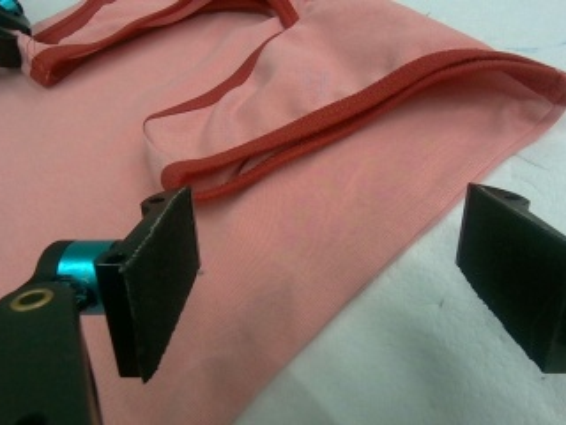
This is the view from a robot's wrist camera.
Distance from camera: which is greater, the surface at (x=107, y=92) or the surface at (x=481, y=69)?
A) the surface at (x=481, y=69)
B) the surface at (x=107, y=92)
B) the surface at (x=107, y=92)
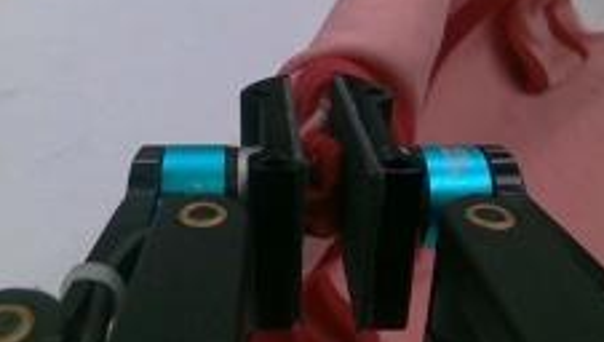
Distance from camera: which is greater, the surface at (x=159, y=196) or the surface at (x=25, y=255)?
A) the surface at (x=25, y=255)
B) the surface at (x=159, y=196)
A) the surface at (x=25, y=255)
